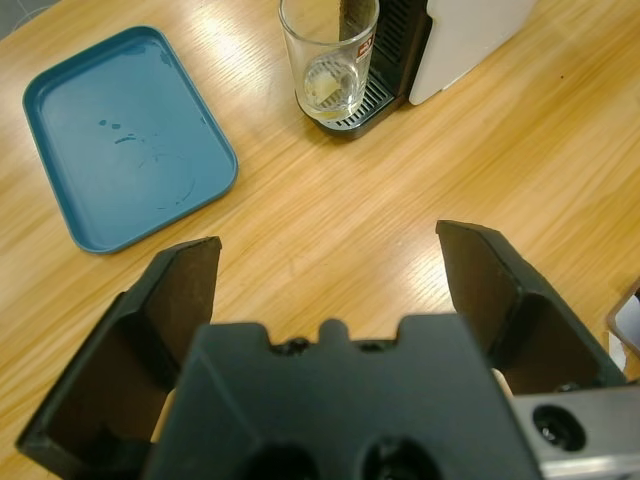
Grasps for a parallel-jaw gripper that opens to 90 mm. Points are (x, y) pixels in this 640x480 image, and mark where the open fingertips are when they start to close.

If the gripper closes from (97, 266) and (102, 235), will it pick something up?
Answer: Yes

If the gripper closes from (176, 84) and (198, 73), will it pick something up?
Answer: Yes

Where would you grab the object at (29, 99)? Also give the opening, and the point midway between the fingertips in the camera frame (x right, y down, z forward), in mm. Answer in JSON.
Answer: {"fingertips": [[186, 102], [210, 90]], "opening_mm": 28, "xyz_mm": [-138, -174, 317]}

